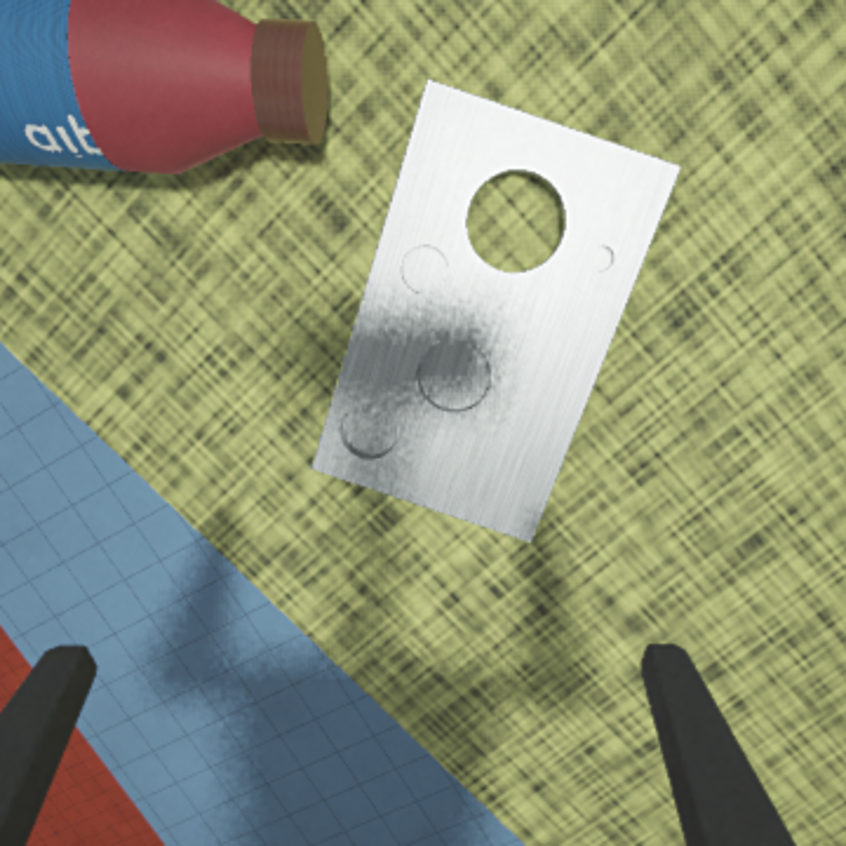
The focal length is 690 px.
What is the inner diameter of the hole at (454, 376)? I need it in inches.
about 0.9 inches
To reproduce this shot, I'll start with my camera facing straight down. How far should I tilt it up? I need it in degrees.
about 15°
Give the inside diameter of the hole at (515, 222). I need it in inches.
about 1.2 inches
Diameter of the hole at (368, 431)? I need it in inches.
about 0.7 inches
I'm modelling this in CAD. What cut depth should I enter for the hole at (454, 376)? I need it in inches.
about 0.2 inches
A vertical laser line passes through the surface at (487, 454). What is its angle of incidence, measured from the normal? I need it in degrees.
about 0°
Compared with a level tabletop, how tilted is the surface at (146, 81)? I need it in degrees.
about 29°
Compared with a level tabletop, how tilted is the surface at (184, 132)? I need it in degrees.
about 56°
